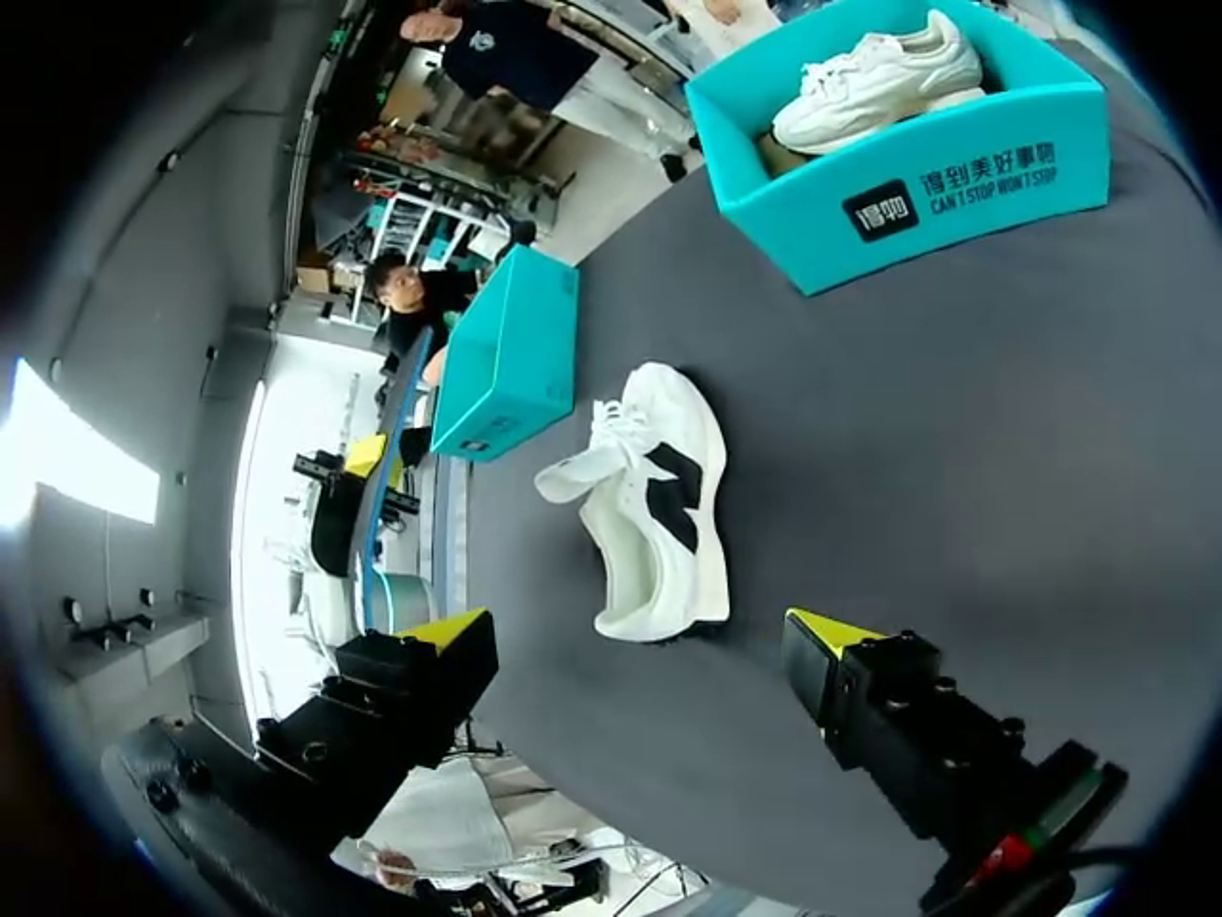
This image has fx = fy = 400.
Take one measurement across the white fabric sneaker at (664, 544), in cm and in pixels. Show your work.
Real size: about 24.0 cm
Edge pixels: (605, 404), (697, 622)
Size in pixels = sqrt((697 - 605)^2 + (622 - 404)^2) = 237 px
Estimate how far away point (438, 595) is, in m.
1.151
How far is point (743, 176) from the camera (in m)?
0.296
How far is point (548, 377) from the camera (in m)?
0.605
